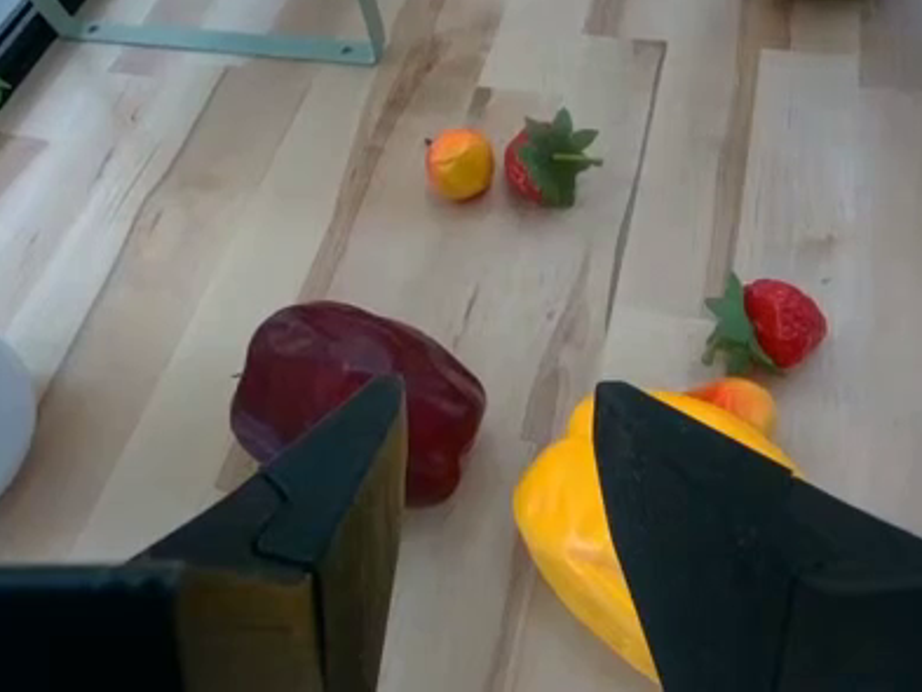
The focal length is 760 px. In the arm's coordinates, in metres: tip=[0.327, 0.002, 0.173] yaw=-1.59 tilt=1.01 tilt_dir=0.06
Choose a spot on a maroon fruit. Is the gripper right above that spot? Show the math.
Maroon fruit: pixel (313, 360)
Spot straight below the gripper: (526, 653)
Gap right in the image ~ -0.061 m
Gap up in the image ~ 0.074 m
Image right, in the arm's axes = (cos(yaw), sin(yaw)) = (cos(-1.59), sin(-1.59)) = (-0.019, -1.000)
Image up, in the arm's axes = (-sin(yaw), cos(yaw)) = (1.000, -0.019)
Move = gap right * image right + gap up * image up = -0.061 * (-0.019, -1.000) + 0.074 * (1.000, -0.019) = (0.075, 0.060) m
Goal = tip + move = (0.327, 0.002) + (0.075, 0.060) = (0.402, 0.062) m
Distance to move = sqrt(0.075**2 + 0.060**2) = 0.096 m
Lined up (within 0.02 m)? 0.096 >= 0.02, so no
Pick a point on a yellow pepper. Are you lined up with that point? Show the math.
Yellow pepper: pixel (568, 514)
Spot straight below the gripper: (526, 653)
Gap right in the image ~ 0.014 m
Gap up in the image ~ 0.021 m
Image right, in the arm's axes = (cos(yaw), sin(yaw)) = (cos(-1.59), sin(-1.59)) = (-0.019, -1.000)
Image up, in the arm's axes = (-sin(yaw), cos(yaw)) = (1.000, -0.019)
Move = gap right * image right + gap up * image up = 0.014 * (-0.019, -1.000) + 0.021 * (1.000, -0.019) = (0.021, -0.014) m
Goal = tip + move = (0.327, 0.002) + (0.021, -0.014) = (0.348, -0.012) m
Distance to move = sqrt(0.021**2 + (-0.014)**2) = 0.025 m
Lined up (within 0.02 m)? 0.025 >= 0.02, so no
